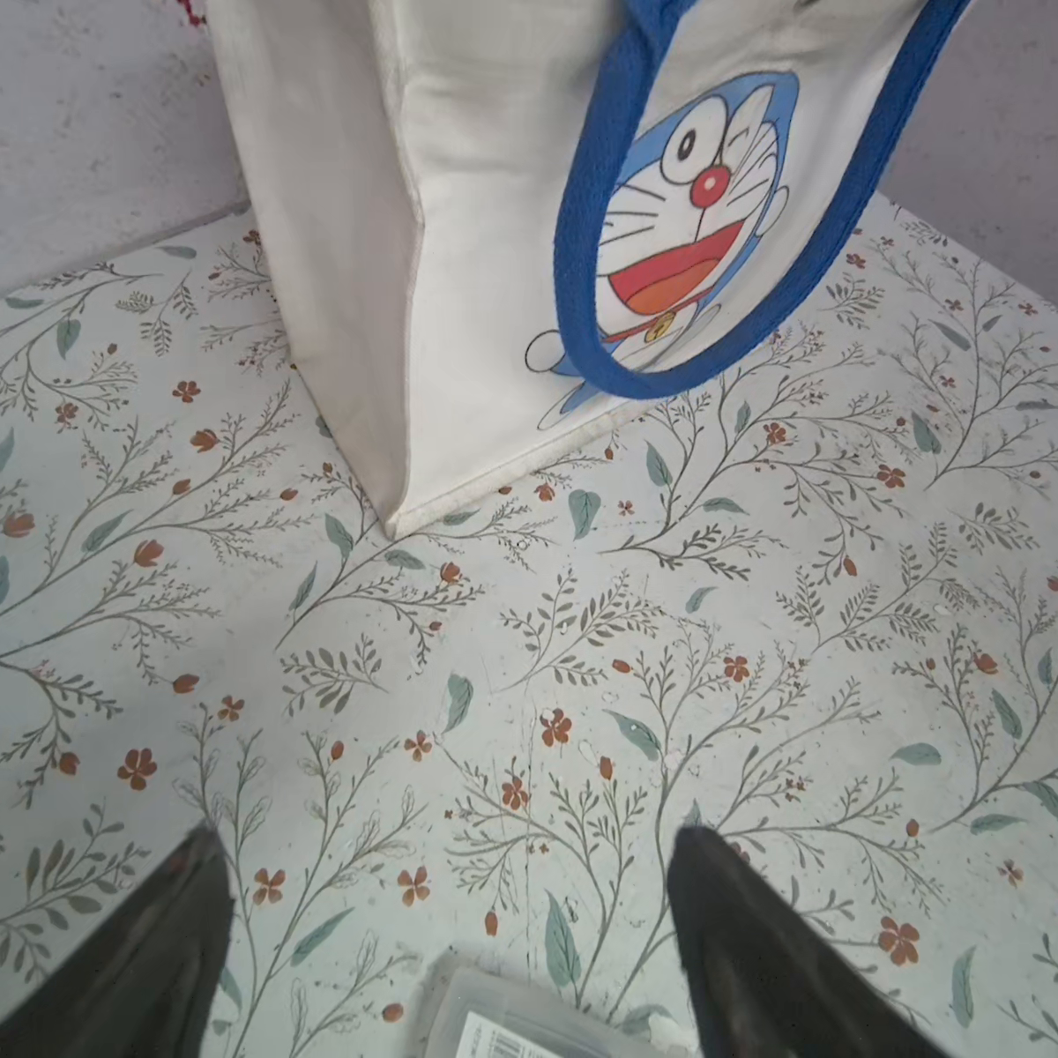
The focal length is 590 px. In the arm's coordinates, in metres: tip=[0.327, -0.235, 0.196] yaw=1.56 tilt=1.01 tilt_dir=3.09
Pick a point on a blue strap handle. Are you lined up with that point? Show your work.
Blue strap handle: at (634, 60)
Spot straight below the gripper: (439, 887)
Error right in the image ≈ 0.042 m
Error up in the image ≈ 0.172 m
Image right, in the arm's axes = (cos(yaw), sin(yaw)) = (cos(1.56), sin(1.56)) = (0.011, 1.000)
Image up, in the arm's axes = (-sin(yaw), cos(yaw)) = (-1.000, 0.011)
Move = error right * image right + error up * image up = 0.042 * (0.011, 1.000) + 0.172 * (-1.000, 0.011) = (-0.172, 0.044) m
Goal = tip + move = (0.327, -0.235) + (-0.172, 0.044) = (0.155, -0.191) m
Length of the move = sqrt((-0.172)^2 + 0.044^2) = 0.178 m
Lined up (within 0.02 m)? 0.178 >= 0.02, so no
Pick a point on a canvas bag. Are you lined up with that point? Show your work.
Canvas bag: at (557, 192)
Spot straight below the gripper: (439, 887)
Error right in the image ≈ 0.031 m
Error up in the image ≈ 0.187 m
Image right, in the arm's axes = (cos(yaw), sin(yaw)) = (cos(1.56), sin(1.56)) = (0.011, 1.000)
Image up, in the arm's axes = (-sin(yaw), cos(yaw)) = (-1.000, 0.011)
Move = error right * image right + error up * image up = 0.031 * (0.011, 1.000) + 0.187 * (-1.000, 0.011) = (-0.187, 0.033) m
Goal = tip + move = (0.327, -0.235) + (-0.187, 0.033) = (0.140, -0.202) m
Length of the move = sqrt((-0.187)^2 + 0.033^2) = 0.190 m
Lined up (within 0.02 m)? 0.190 >= 0.02, so no
